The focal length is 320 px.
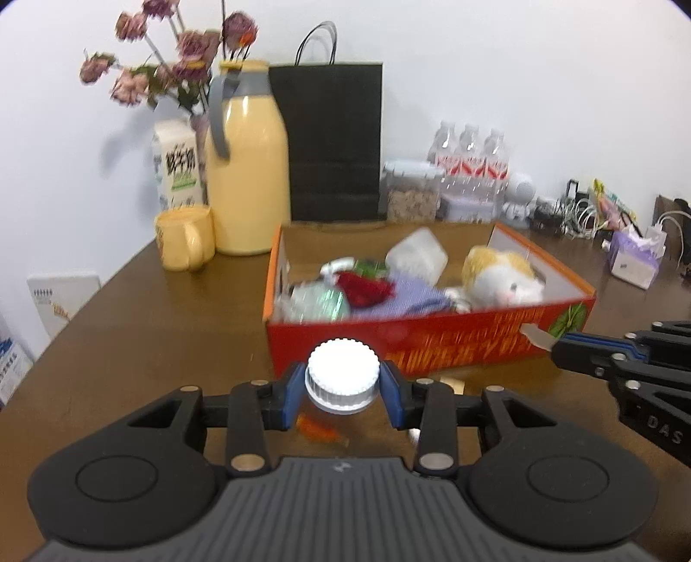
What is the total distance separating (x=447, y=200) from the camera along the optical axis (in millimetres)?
622

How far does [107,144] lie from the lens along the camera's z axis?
60.8 cm

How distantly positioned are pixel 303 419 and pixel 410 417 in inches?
5.59

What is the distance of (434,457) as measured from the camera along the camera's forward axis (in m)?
0.06

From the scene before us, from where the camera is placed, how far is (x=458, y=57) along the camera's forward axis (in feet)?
1.85

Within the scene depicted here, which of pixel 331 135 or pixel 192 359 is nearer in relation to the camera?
pixel 192 359

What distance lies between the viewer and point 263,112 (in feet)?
1.40

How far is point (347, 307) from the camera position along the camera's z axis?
0.939 ft

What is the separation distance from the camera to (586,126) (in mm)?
623

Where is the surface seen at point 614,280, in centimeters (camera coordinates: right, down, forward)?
(51.9, -1.6, 45.7)

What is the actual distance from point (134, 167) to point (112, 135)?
12.0 centimetres

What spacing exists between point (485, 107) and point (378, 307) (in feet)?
2.07

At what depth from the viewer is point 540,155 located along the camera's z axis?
67.6cm

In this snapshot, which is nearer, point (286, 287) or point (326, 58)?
point (286, 287)

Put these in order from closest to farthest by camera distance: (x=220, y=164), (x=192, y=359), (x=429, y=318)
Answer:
(x=429, y=318)
(x=192, y=359)
(x=220, y=164)

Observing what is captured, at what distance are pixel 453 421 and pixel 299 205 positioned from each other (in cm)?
58.3

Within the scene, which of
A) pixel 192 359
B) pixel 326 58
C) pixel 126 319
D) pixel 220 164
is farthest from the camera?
pixel 326 58

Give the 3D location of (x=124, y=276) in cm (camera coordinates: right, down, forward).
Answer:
(-35.4, -1.9, 43.6)

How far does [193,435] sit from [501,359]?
281 mm

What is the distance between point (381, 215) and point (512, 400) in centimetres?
60.6

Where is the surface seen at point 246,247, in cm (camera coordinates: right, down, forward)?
(-15.4, -6.7, 49.6)

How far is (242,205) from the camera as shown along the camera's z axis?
1.533ft

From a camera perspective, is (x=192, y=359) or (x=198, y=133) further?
(x=198, y=133)
